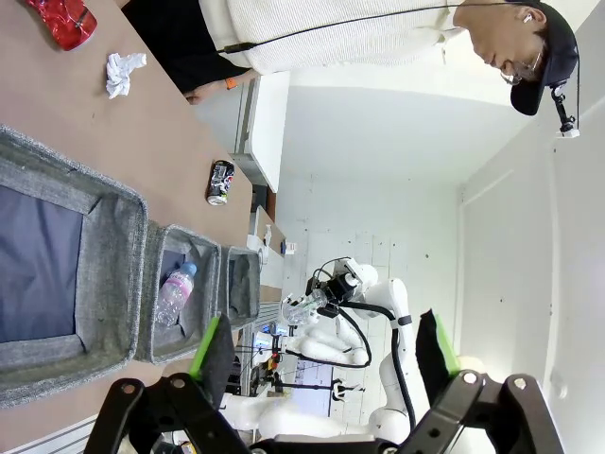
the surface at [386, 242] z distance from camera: 3.78 m
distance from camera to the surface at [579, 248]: 1.64 m
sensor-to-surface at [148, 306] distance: 0.45 m
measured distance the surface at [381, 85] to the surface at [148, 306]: 2.28 m
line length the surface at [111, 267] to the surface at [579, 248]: 2.31 m
